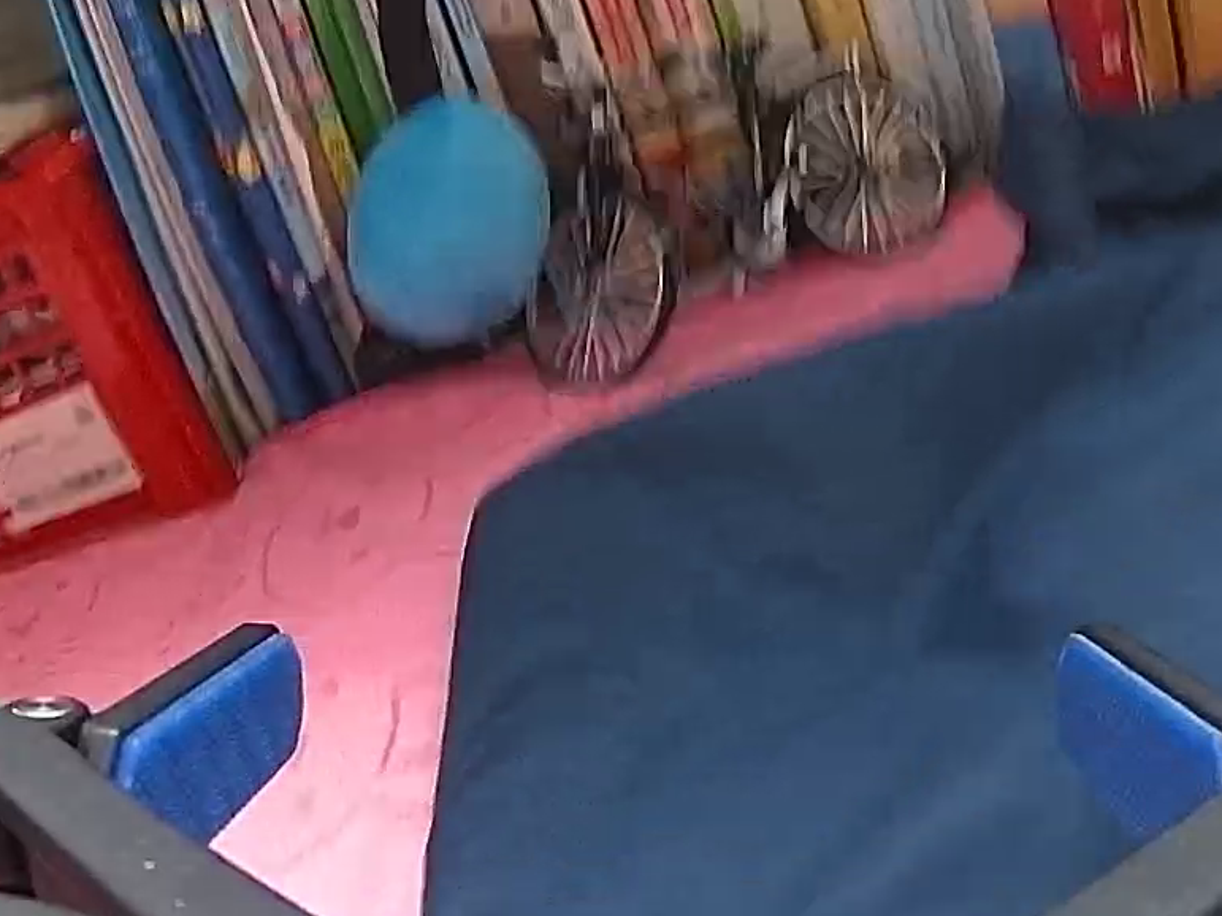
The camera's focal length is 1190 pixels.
With the blue plush ball as the reference, is the model bicycle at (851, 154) to its left or right in the image?
A) left B) right
B
Is the blue plush ball slimmer than 0.03 meters?
A) Yes B) No
B
